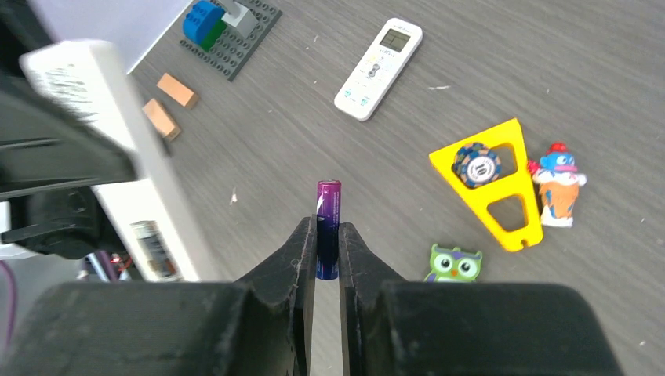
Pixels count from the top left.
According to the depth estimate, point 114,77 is 15.8cm from the camera.
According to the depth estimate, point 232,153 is 46.6cm from the camera.
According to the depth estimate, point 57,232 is 35.3cm from the camera.
